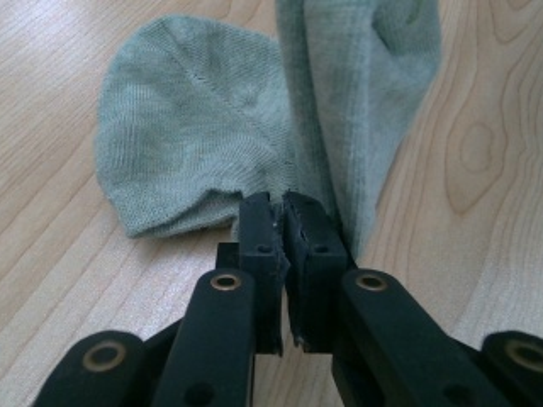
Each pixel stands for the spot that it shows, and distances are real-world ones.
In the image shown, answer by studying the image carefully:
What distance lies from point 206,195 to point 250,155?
20mm

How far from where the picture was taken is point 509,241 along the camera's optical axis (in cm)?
13.2

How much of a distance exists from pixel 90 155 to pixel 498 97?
16.6cm

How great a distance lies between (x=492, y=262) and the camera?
0.128 metres

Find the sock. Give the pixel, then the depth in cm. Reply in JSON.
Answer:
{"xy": [184, 153], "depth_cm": 11.1}

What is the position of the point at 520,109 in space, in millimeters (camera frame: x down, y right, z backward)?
(-39, 103, -161)

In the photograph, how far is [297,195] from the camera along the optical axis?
95mm

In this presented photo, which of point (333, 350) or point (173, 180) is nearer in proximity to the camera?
point (333, 350)

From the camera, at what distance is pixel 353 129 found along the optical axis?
0.081 m

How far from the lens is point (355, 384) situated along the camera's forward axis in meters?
0.069

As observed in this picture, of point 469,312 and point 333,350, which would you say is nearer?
point 333,350

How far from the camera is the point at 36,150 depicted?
12.4 centimetres

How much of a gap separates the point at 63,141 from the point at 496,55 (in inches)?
7.42

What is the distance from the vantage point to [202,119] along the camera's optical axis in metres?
0.120

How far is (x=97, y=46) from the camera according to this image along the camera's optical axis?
14.9 centimetres

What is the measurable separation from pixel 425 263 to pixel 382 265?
0.57 inches

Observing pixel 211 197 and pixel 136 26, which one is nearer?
pixel 211 197

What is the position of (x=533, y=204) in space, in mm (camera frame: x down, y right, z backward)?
(0, 94, -141)
